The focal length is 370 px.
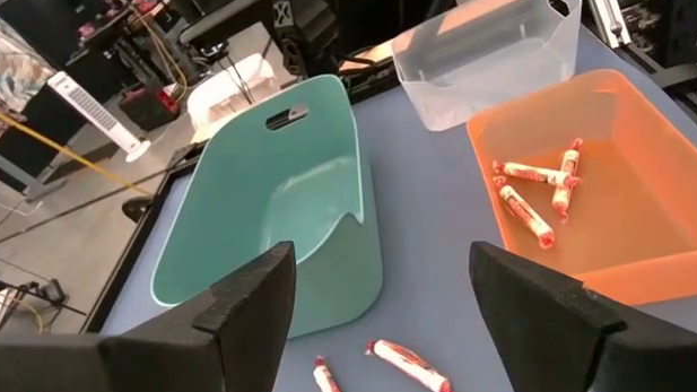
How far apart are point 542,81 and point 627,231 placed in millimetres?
205

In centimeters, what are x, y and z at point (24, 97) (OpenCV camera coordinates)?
(-377.4, -114.3, 425.1)

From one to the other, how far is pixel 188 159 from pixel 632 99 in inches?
28.04

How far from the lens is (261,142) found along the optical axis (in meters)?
0.490

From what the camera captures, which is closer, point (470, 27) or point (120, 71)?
point (470, 27)

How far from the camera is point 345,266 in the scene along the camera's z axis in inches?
10.72

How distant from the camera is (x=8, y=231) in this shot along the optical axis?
14.210 feet

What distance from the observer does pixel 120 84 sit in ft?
14.231

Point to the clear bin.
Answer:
(490,50)

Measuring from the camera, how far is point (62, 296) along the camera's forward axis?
263.9cm

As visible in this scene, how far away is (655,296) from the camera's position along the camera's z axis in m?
0.227

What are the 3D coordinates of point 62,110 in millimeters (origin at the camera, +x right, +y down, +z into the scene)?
(-3742, -1123, 4773)

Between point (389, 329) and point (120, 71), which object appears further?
point (120, 71)

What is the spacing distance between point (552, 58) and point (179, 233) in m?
0.428

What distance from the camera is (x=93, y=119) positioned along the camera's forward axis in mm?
3703

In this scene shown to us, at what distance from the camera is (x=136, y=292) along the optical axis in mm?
540

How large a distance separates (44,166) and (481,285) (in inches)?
248.00

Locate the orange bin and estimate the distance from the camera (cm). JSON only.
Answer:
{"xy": [653, 264], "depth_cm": 19.5}

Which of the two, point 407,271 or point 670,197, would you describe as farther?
point 407,271
